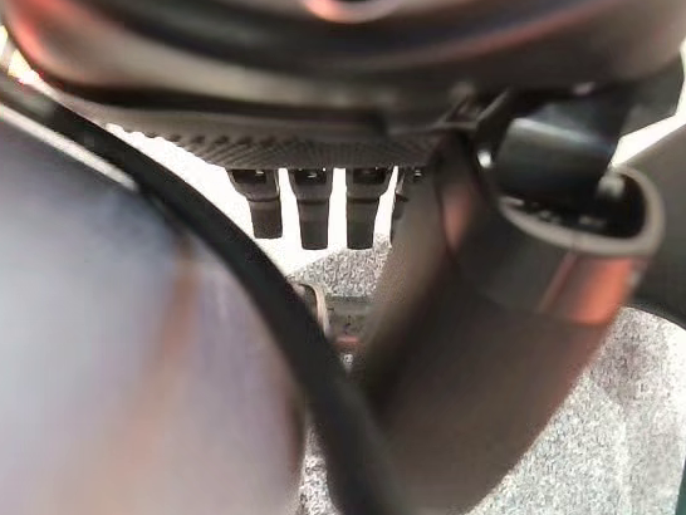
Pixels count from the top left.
1. What distance separates the surface at (505, 294) from the camera (centimetres)?
The surface at (505, 294) sits about 6.4 centimetres away.
2. please estimate depth for the surface at (205, 215)
In centimetres, please.
About 7.7 centimetres from the camera.
3. Estimate the distance from the camera to the surface at (179, 393). In centimetres, please.
Its depth is about 6.3 centimetres.
4. Report the depth value at the surface at (210, 338). In centimetres, please.
The depth is 7.0 centimetres.
5. Find the distance between the surface at (239, 338) and the camera. In centimetres, please.
The camera is 7.6 centimetres from the surface at (239, 338).
6. dist the surface at (238, 334) to the surface at (210, 338) (centimetres)?
It's about 0.6 centimetres.
7. Please report the distance between the lens and the surface at (23, 160). In centimetres, please.
I'd say 6.5 centimetres.
